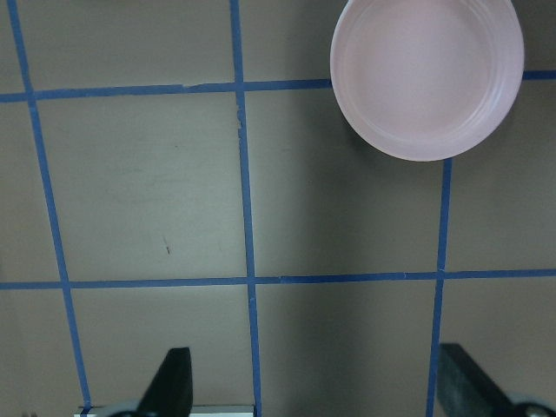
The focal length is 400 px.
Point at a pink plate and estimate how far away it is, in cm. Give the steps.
Pixel: (427, 74)
Edge pixels: (331, 80), (521, 80)
Size in pixels = 521 - 331 = 190 px
Real size ≈ 20.2 cm
Distance from the camera = focal length × real size / size in pixels = 400 × 20.2 / 190 = 42.5 cm
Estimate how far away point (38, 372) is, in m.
0.564
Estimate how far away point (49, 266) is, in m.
0.521
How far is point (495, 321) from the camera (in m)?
0.530
